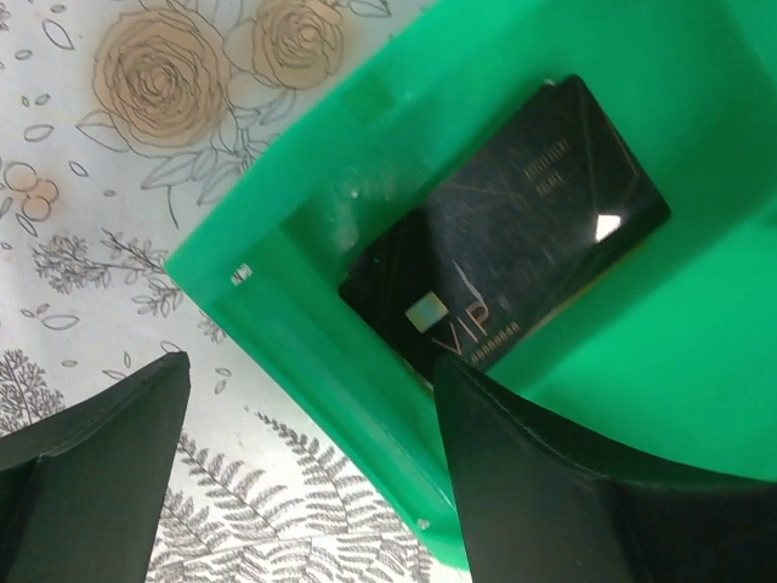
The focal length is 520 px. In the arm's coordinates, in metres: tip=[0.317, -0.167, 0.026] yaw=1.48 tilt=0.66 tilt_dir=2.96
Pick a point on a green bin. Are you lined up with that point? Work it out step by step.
Green bin: pixel (733, 304)
Where the gripper would land if it went straight down: (311, 362)
Offset right in the picture ≈ 0.134 m
Offset up in the picture ≈ 0.014 m
Picture right, in the arm's axes = (cos(yaw), sin(yaw)) = (cos(1.48), sin(1.48)) = (0.091, 0.996)
Picture up, in the arm's axes = (-sin(yaw), cos(yaw)) = (-0.996, 0.091)
Move = offset right * picture right + offset up * picture up = 0.134 * (0.091, 0.996) + 0.014 * (-0.996, 0.091) = (-0.002, 0.135) m
New position = tip + move = (0.317, -0.167) + (-0.002, 0.135) = (0.315, -0.032) m
Length of the move = sqrt((-0.002)^2 + 0.135^2) = 0.135 m
Lined up (within 0.02 m)? 0.135 >= 0.02, so no
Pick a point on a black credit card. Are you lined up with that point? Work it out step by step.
Black credit card: pixel (546, 205)
Where the gripper would land if it went straight down: (311, 362)
Offset right in the picture ≈ 0.071 m
Offset up in the picture ≈ 0.044 m
Picture right, in the arm's axes = (cos(yaw), sin(yaw)) = (cos(1.48), sin(1.48)) = (0.091, 0.996)
Picture up, in the arm's axes = (-sin(yaw), cos(yaw)) = (-0.996, 0.091)
Move = offset right * picture right + offset up * picture up = 0.071 * (0.091, 0.996) + 0.044 * (-0.996, 0.091) = (-0.037, 0.075) m
New position = tip + move = (0.317, -0.167) + (-0.037, 0.075) = (0.280, -0.092) m
Length of the move = sqrt((-0.037)^2 + 0.075^2) = 0.084 m
Lined up (within 0.02 m)? 0.084 >= 0.02, so no
